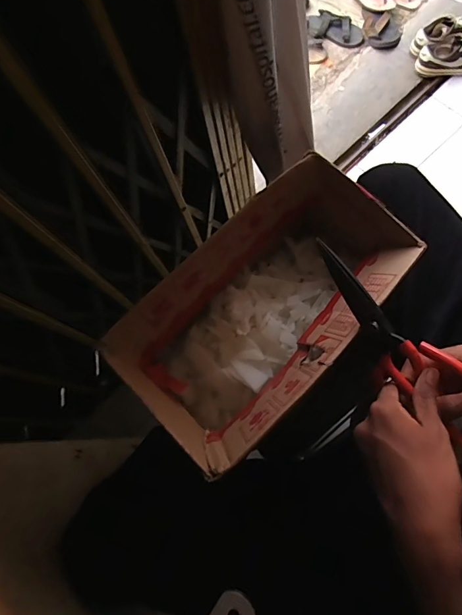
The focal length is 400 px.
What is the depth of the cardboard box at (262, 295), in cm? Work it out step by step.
Edges: (169, 434), (403, 223)
Real size ≈ 36.6 cm
Apparent size = √((403 - 169)² + (434 - 223)²) = 315 px
Distance from the camera = focal length × real size / apparent size = 400 × 36.6 / 315 = 46.5 cm
